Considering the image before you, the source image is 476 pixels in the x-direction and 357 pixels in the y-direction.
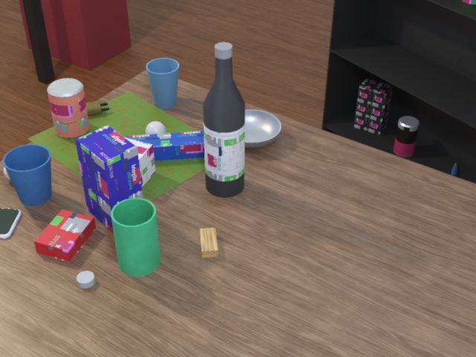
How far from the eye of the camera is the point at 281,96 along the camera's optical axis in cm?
309.8

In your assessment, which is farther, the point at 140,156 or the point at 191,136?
the point at 191,136

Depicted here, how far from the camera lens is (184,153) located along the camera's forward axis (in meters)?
1.40

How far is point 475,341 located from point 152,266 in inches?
20.74

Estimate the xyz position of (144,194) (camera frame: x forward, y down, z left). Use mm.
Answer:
(1313, 31, 180)

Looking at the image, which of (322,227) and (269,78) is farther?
(269,78)

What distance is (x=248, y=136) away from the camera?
1464 mm

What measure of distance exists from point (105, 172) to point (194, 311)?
274mm

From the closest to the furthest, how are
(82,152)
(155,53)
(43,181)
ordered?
(82,152)
(43,181)
(155,53)

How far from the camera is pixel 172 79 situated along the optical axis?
4.963ft

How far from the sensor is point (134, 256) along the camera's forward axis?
1.11m

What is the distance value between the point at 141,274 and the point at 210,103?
31.8 cm

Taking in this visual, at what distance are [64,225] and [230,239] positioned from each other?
294 millimetres

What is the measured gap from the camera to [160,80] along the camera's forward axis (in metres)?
1.50

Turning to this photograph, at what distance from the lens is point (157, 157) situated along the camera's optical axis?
139.3 cm

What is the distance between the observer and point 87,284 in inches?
43.93

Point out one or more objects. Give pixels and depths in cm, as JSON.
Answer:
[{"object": "box", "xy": [65, 235], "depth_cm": 118.0}, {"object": "cup", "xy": [163, 81], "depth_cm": 150.6}]

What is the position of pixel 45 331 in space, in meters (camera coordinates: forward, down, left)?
(1.050, 0.236, 0.297)
